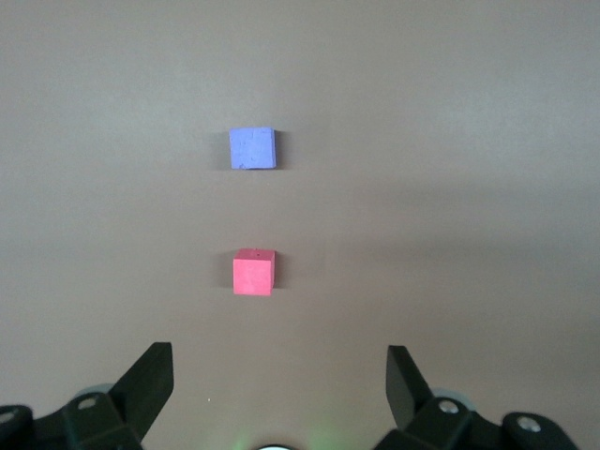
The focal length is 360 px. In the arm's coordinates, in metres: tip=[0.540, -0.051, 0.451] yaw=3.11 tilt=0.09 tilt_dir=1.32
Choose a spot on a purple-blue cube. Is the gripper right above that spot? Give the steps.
Purple-blue cube: at (252, 148)
Where the gripper would land: (302, 218)
Offset right in the picture ≈ -0.069 m
Offset up in the picture ≈ 0.114 m
Picture right, in the arm's axes = (cos(yaw), sin(yaw)) = (cos(3.11), sin(3.11)) = (-1.000, 0.032)
Picture up, in the arm's axes = (-sin(yaw), cos(yaw)) = (-0.032, -1.000)
Move = offset right × picture right + offset up × picture up = -0.069 × (-1.000, 0.032) + 0.114 × (-0.032, -1.000) = (0.065, -0.116) m
Target = tip + move = (0.540, -0.051) + (0.065, -0.116) = (0.605, -0.167) m
Distance to move = √(0.065² + (-0.116)²) = 0.133 m
Lined up (within 0.02 m)? 0.133 ≥ 0.02, so no
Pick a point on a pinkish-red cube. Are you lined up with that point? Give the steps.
Pinkish-red cube: at (254, 273)
Where the gripper would land: (302, 218)
Offset right in the picture ≈ -0.076 m
Offset up in the picture ≈ -0.077 m
Picture right, in the arm's axes = (cos(yaw), sin(yaw)) = (cos(3.11), sin(3.11)) = (-1.000, 0.032)
Picture up, in the arm's axes = (-sin(yaw), cos(yaw)) = (-0.032, -1.000)
Move = offset right × picture right + offset up × picture up = -0.076 × (-1.000, 0.032) + (-0.077) × (-0.032, -1.000) = (0.078, 0.075) m
Target = tip + move = (0.540, -0.051) + (0.078, 0.075) = (0.618, 0.024) m
Distance to move = √(0.078² + 0.075²) = 0.108 m
Lined up (within 0.02 m)? 0.108 ≥ 0.02, so no
